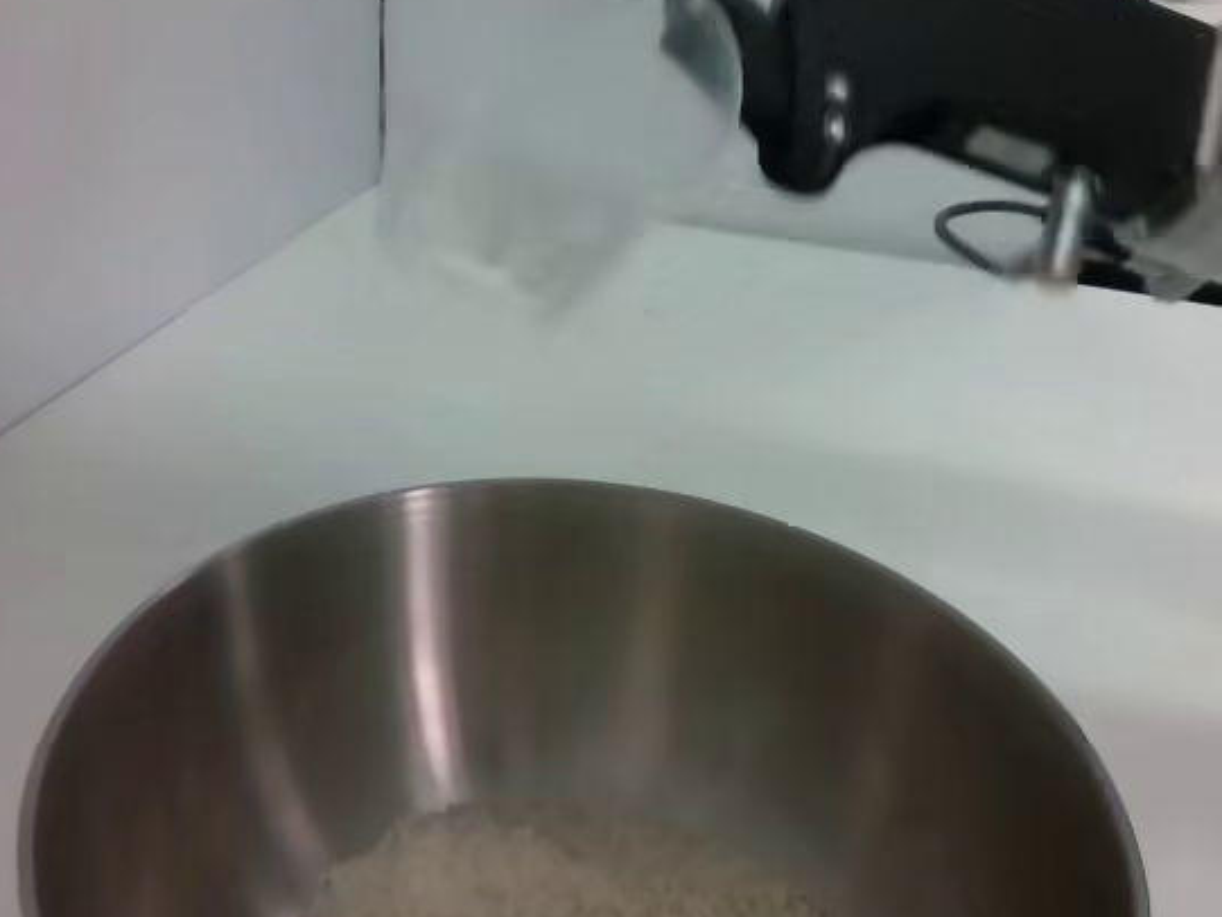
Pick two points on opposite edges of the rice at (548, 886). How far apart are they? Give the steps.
True size ≈ 12.1 cm
Endpoints: (326, 886), (787, 886)
Size in the image = 787 − 326 = 461 px
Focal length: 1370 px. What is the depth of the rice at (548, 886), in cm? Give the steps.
Depth = focal length × true size ÷ size in the image = 1370 × 12.1 ÷ 461 = 36.0 cm
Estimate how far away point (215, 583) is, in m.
0.340
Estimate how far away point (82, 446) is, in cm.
57.3
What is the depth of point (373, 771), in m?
0.378
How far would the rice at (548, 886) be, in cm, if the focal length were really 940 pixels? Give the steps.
Depth = focal length × true size ÷ size in the image = 940 × 12.1 ÷ 461 = 24.7 cm
